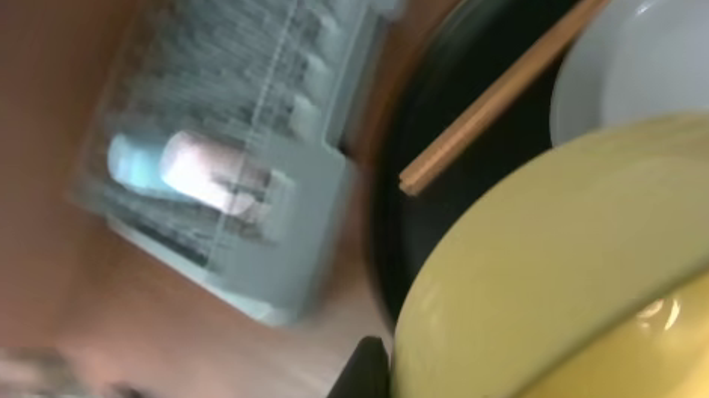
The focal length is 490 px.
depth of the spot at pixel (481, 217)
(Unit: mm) That's 91 mm.
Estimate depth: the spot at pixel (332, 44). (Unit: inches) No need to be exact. The spot at pixel (332, 44) sits about 18 in away.
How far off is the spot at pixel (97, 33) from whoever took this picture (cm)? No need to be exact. I'd estimate 91 cm.
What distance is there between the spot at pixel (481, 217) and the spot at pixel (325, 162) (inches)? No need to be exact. 15 in or so.
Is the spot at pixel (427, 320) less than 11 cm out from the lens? Yes
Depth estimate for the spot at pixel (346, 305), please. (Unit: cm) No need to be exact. Depth: 43 cm.
